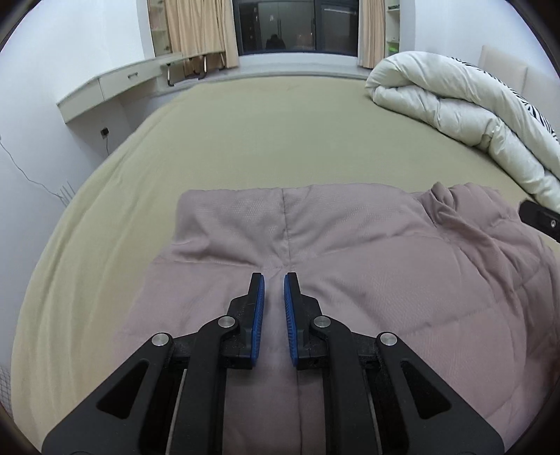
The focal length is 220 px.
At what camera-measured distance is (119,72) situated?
3.114 feet

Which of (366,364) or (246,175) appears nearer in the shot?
(366,364)

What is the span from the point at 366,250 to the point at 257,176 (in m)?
0.179

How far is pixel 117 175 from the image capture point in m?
0.347

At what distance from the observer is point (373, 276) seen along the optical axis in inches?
5.85

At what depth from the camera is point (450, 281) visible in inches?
5.46

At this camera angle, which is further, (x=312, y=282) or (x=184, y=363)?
(x=312, y=282)

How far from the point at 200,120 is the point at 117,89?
1280mm

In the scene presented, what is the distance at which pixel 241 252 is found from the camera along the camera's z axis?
0.169 metres

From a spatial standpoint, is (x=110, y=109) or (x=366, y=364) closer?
(x=366, y=364)

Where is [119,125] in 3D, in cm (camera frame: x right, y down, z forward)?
(-160.2, -104.2, 161.6)

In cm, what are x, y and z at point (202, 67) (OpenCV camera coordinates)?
(-86.6, -190.3, 195.9)

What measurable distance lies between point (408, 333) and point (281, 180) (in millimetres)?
227

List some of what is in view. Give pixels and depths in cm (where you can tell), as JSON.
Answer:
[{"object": "wall-mounted desk", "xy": [104, 87]}, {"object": "olive bed sheet", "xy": [244, 139], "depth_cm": 37.2}, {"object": "large mauve quilted garment", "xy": [350, 273], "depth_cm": 15.3}, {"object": "dark window", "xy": [298, 25]}, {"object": "rolled white duvet", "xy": [465, 104]}]

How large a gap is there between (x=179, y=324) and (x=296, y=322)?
0.089 metres

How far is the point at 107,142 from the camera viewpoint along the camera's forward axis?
150.8cm

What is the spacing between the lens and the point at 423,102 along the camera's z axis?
17.13 inches

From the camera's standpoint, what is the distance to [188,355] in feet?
0.221
